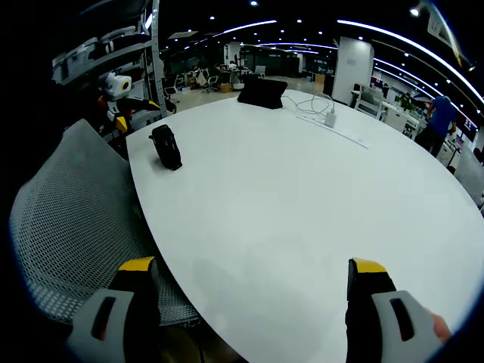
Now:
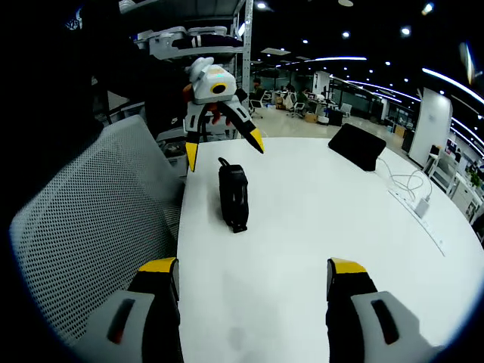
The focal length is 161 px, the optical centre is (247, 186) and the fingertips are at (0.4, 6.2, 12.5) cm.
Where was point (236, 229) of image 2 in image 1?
[174, 168]
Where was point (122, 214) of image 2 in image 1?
[92, 197]
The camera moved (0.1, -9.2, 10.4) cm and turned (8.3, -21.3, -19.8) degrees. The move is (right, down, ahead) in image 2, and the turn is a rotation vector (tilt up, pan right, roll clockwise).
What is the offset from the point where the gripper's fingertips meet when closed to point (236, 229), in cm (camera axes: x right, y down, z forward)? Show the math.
In image 1: (174, 168)
Lens distortion: too large to triangulate
Depth ≈ 25.8 cm
Right of the camera ≈ -2.0 cm
Down from the camera ≈ 7.2 cm
Offset = (right, down, depth) − fingertips = (-2.0, 7.2, 25.8) − (0.4, 6.2, 12.5) = (-2.4, 1.0, 13.3) cm
Between the fingers? no
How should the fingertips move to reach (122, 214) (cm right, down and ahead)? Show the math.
In image 1: (92, 197)
Lens distortion: too large to triangulate
Depth ≈ 17.1 cm
Right of the camera ≈ -17.5 cm
Down from the camera ≈ 3.9 cm
Offset = (right, down, depth) − fingertips = (-17.5, 3.9, 17.1) − (0.4, 6.2, 12.5) = (-17.9, -2.3, 4.6) cm
Between the fingers? no
